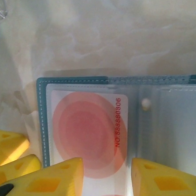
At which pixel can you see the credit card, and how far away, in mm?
(89,134), 103 mm

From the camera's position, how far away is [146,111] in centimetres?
8.6

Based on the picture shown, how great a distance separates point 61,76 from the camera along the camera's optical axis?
125 millimetres

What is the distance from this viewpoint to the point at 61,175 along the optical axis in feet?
0.234

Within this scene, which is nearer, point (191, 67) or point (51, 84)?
point (191, 67)

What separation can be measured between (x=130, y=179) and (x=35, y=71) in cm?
10.5

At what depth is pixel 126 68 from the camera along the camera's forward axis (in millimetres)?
99

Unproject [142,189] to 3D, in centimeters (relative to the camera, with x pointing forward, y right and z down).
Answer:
(6.9, 1.8, 3.8)

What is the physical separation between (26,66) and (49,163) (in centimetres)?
7.9

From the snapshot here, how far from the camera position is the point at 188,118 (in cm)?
7.7

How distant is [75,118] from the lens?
108mm

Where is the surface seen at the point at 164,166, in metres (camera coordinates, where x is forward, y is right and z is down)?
(0.076, 0.030, 0.031)

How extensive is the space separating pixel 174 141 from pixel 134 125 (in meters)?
0.021

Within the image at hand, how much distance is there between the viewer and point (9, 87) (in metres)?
0.158

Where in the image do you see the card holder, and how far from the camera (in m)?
[43,121], 0.129 m

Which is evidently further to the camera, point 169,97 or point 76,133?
point 76,133

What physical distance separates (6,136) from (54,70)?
0.224 ft

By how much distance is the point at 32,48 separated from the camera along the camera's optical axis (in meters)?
0.138
